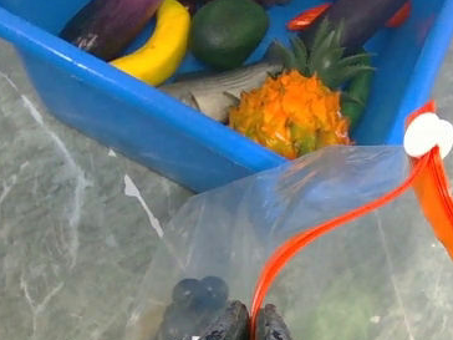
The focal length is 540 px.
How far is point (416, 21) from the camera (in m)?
0.503
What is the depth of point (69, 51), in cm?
32.8
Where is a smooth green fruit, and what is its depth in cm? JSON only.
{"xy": [229, 23], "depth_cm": 46.5}
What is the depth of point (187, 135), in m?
0.333
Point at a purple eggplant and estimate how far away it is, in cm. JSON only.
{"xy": [108, 23], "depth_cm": 43.5}
